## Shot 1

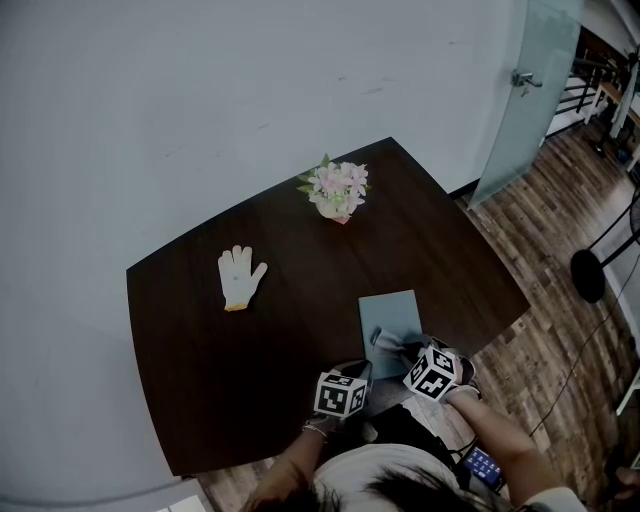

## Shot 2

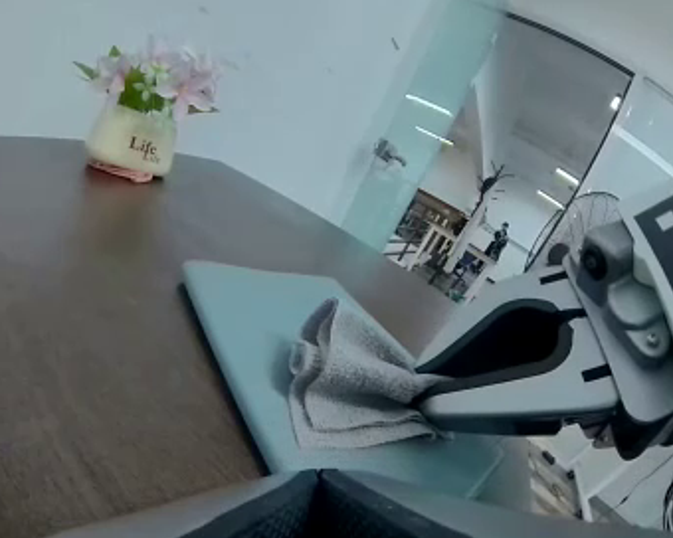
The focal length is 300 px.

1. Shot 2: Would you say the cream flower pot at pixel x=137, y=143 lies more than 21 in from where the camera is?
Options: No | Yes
No
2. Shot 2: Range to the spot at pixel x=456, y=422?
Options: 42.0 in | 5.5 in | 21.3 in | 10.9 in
5.5 in
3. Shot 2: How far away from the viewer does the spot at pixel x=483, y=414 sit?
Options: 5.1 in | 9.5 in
5.1 in
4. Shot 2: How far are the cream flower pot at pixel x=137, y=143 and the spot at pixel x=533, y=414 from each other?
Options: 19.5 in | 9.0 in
19.5 in
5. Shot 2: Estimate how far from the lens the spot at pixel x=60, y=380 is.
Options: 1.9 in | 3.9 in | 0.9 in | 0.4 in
3.9 in
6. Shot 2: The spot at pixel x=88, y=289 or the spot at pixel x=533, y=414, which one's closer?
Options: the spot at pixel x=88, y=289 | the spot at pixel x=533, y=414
the spot at pixel x=533, y=414
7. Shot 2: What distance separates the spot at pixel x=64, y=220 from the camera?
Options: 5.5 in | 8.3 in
8.3 in
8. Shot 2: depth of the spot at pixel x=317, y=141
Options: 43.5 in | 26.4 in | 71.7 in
43.5 in
